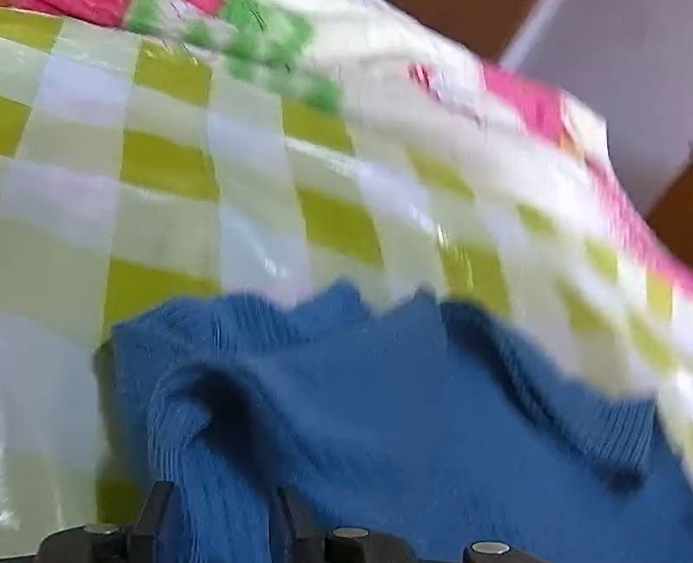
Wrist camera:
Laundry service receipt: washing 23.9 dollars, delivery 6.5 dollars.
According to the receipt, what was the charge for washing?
23.9 dollars
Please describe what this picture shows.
A crumpled blue knitted garment lies on a glossy green and white checked covering, with a colourful patterned fabric behind it and parts of a dark gripper along the bottom edge.
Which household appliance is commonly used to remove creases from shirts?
An iron
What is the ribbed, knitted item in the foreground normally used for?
Being worn as clothing
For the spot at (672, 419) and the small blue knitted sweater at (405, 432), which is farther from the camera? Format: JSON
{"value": "spot at (672, 419)"}
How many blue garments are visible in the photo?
One
